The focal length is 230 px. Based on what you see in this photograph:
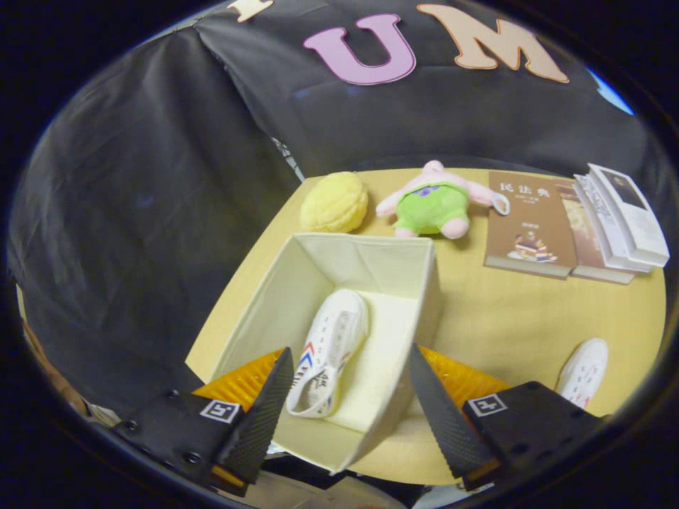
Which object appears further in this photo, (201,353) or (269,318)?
(201,353)

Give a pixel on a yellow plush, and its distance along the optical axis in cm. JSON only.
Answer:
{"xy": [334, 203], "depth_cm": 49.4}

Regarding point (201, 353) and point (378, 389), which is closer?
point (378, 389)

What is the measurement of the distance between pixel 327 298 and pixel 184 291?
0.513m

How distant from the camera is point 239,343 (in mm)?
248

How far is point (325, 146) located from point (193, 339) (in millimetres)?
906

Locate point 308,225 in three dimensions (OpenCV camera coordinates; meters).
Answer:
(-0.072, -0.077, 0.523)

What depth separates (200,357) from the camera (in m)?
0.458

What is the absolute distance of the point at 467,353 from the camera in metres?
0.269

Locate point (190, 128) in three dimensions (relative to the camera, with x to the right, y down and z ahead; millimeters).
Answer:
(-493, -478, 527)

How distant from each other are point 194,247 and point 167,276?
13.7 centimetres

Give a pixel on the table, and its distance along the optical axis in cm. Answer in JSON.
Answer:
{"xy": [502, 319], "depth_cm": 27.7}

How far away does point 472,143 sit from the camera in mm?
557

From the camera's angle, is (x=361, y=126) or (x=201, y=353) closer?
(x=201, y=353)

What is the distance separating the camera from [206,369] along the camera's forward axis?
1.395 feet

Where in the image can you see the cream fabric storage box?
(420,282)

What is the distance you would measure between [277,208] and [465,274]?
29.61 inches

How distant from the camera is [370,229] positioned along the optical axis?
0.516 m

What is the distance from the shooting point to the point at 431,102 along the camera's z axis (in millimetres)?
500

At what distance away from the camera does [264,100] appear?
0.645 metres
